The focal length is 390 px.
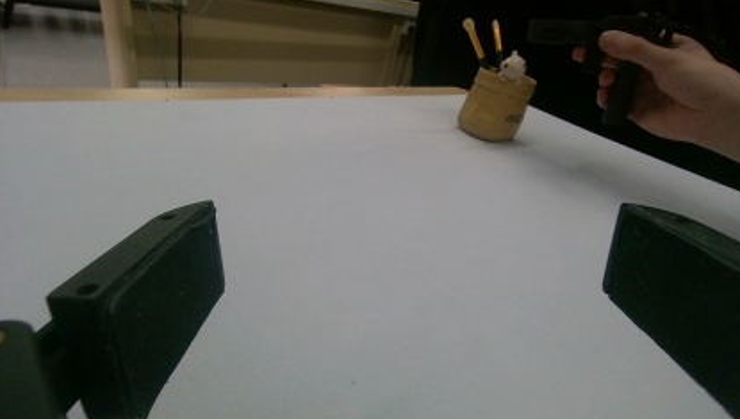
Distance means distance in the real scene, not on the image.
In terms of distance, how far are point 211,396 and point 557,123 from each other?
2.036 feet

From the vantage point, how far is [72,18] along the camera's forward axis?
10.073ft

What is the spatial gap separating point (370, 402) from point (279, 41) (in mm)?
1683

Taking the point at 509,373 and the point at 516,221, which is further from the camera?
the point at 516,221

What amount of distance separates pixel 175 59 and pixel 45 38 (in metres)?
1.93

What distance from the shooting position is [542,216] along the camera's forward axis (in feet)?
1.10

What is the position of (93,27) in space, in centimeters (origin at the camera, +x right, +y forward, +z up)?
(-213.7, 296.3, 140.8)

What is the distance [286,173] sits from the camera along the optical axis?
305mm

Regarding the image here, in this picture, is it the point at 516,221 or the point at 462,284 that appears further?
the point at 516,221

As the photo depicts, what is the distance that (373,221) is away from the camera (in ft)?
0.90

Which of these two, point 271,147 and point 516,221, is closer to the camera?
point 516,221

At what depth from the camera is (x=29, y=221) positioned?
0.20 m

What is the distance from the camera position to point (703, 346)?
7.2cm

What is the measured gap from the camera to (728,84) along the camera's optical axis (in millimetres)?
353

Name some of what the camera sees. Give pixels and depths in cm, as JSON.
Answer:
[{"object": "holder", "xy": [496, 107], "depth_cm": 46.0}]

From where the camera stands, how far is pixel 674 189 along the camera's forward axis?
462 mm

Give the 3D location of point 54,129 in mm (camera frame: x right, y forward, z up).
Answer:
(-237, 288, 60)

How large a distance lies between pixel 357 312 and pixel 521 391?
85 millimetres
